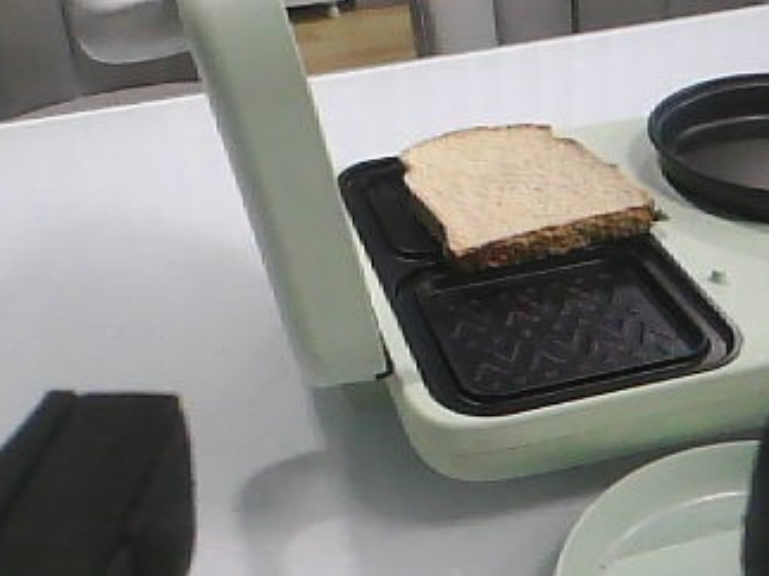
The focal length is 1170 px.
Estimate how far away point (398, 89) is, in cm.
92.3
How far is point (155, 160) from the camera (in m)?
0.82
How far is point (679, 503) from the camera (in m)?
0.47
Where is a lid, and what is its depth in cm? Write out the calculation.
Pixel: (234, 15)
Opposite edges: (223, 136), (313, 106)
Span in pixels = sqrt((313 - 223)^2 + (136 - 106)^2) = 95 px
True span ≈ 3.0 cm
Depth = focal length * true span / span in pixels = 1170 * 3.0 / 95 = 36.9 cm
